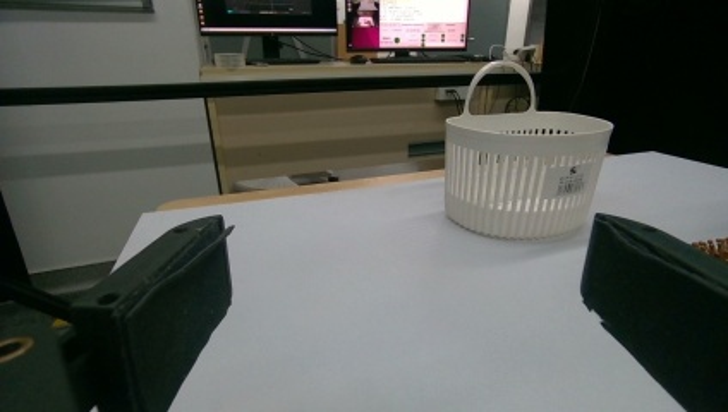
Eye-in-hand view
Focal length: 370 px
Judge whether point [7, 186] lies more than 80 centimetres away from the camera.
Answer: yes
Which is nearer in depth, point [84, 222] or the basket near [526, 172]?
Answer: the basket near [526, 172]
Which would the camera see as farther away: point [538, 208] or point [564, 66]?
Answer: point [564, 66]
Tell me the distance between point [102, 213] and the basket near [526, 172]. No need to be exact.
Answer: 148 centimetres
